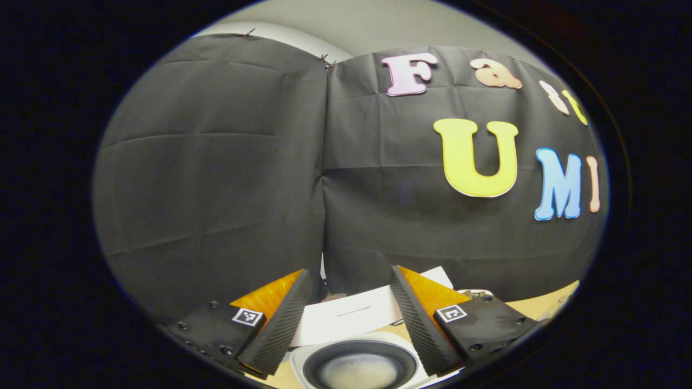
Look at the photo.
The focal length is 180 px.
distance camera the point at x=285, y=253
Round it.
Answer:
28 inches
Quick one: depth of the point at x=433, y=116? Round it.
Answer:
21 inches
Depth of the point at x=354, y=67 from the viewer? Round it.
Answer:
28 inches
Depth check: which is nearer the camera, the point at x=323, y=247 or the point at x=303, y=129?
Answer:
the point at x=303, y=129
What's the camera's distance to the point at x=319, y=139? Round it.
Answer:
32 inches
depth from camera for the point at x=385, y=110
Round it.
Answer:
26 inches
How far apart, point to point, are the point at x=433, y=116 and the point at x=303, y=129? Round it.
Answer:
23 inches
